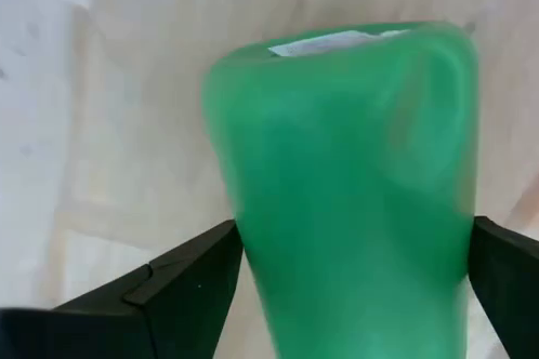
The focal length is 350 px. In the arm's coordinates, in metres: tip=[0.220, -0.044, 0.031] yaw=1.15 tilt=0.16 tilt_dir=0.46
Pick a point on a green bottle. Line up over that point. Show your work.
Green bottle: at (346, 175)
Going straight down, the gripper lands at: (349, 229)
Error right in the picture ≈ -0.004 m
Error up in the picture ≈ 0.024 m
Picture right, in the arm's axes = (cos(yaw), sin(yaw)) = (cos(1.15), sin(1.15)) = (0.408, 0.913)
Picture up, in the arm's axes = (-sin(yaw), cos(yaw)) = (-0.913, 0.408)
Move = error right * picture right + error up * picture up = -0.004 * (0.408, 0.913) + 0.024 * (-0.913, 0.408) = (-0.024, 0.006) m
Goal = tip + move = (0.220, -0.044) + (-0.024, 0.006) = (0.196, -0.038) m
Length of the move = sqrt((-0.024)^2 + 0.006^2) = 0.025 m
Lined up before the move (within 0.02 m)? 0.025 >= 0.02, so no
